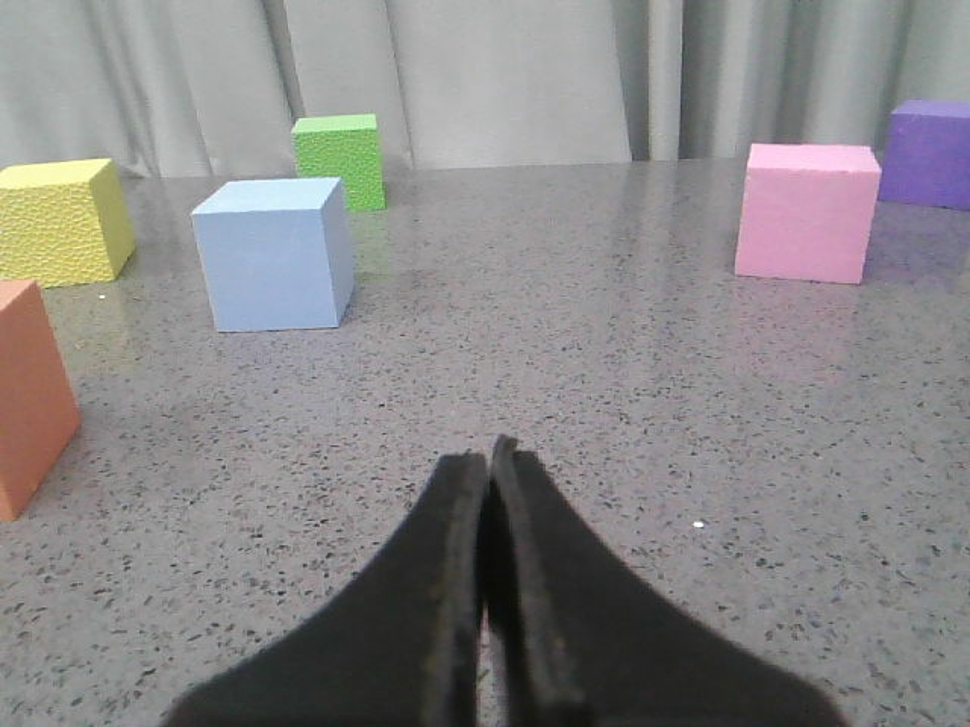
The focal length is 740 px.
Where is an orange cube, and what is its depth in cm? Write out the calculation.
Location: (32, 397)
Edges: (40, 287), (40, 486)
Span in the image = 486 - 287 = 199 px
Physical span ≈ 7.2 cm
Depth = focal length · physical span / span in the image = 740 · 7.2 / 199 = 26.8 cm
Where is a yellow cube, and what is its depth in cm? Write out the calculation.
Location: (62, 220)
Edges: (59, 163), (69, 285)
Span in the image = √((69 - 59)² + (285 - 163)²) = 122 px
Physical span ≈ 7.5 cm
Depth = focal length · physical span / span in the image = 740 · 7.5 / 122 = 45.5 cm
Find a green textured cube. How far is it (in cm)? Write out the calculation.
Location: (338, 159)
Edges: (297, 169), (381, 159)
Span in the image = √((381 - 297)² + (169 - 159)²) = 85 px
Physical span ≈ 6.1 cm
Depth = focal length · physical span / span in the image = 740 · 6.1 / 85 = 53.1 cm
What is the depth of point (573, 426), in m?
0.28
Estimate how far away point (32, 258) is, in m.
0.43
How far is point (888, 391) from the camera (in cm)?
29.4
